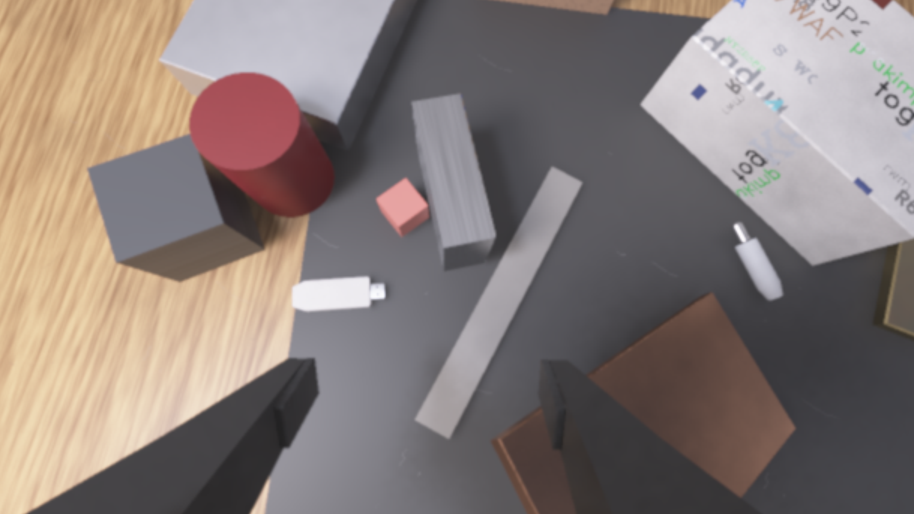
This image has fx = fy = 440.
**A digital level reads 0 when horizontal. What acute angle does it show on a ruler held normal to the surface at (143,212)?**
About 90°

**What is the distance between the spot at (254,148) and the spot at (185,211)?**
About 41mm

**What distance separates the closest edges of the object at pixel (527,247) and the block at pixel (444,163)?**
About 7mm

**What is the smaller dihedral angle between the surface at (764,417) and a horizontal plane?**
About 24°

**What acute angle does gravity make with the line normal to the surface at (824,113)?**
About 0°

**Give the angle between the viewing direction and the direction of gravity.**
About 14°

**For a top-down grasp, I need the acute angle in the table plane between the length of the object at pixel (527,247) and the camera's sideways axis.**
About 61°

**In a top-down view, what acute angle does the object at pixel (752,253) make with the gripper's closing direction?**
About 66°

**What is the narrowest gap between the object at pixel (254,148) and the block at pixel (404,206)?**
About 28mm

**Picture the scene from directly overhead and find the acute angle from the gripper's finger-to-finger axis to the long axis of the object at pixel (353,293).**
About 5°

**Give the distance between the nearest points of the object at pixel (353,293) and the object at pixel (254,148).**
About 35mm

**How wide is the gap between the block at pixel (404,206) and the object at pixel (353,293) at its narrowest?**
About 26mm

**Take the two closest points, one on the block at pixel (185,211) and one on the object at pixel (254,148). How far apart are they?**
About 4mm

